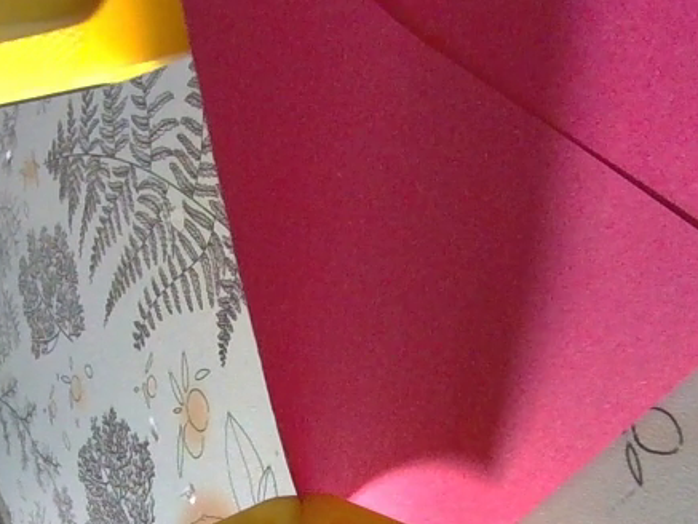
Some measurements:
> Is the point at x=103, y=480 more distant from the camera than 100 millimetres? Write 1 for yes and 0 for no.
1
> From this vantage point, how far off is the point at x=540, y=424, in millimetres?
Approximately 85 millimetres
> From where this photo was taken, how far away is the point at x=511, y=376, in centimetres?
Approximately 8.7 centimetres
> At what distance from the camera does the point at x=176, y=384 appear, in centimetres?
Approximately 15.8 centimetres
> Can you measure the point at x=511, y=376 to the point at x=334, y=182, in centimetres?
Approximately 3.9 centimetres
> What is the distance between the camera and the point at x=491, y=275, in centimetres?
Approximately 8.8 centimetres
